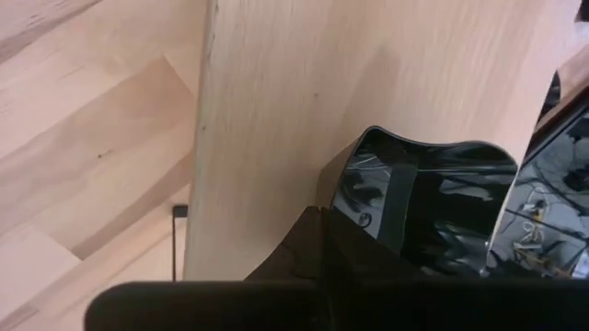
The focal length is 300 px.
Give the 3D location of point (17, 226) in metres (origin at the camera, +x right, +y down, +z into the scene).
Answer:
(-0.197, 0.042, 0.213)

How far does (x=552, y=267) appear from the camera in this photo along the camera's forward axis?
2.346 m

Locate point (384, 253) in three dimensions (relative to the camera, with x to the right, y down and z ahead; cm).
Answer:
(2.2, 2.0, 7.0)

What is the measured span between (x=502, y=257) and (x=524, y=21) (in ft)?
8.253

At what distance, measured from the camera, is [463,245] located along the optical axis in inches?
5.19

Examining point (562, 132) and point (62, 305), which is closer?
point (62, 305)

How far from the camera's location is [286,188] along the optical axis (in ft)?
0.411

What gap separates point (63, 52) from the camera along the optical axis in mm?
196

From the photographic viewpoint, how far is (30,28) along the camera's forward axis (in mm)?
187

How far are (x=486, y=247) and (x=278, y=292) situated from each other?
0.132 meters

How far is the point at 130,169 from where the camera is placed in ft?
0.763

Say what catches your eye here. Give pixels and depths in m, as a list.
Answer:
- mini plate (433, 211): 0.133 m

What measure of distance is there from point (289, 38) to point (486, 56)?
0.352 ft

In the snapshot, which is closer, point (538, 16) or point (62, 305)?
point (538, 16)

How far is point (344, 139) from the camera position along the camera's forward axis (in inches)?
5.11

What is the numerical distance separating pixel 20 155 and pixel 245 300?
9.71 inches

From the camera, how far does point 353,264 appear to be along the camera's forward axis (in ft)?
0.218
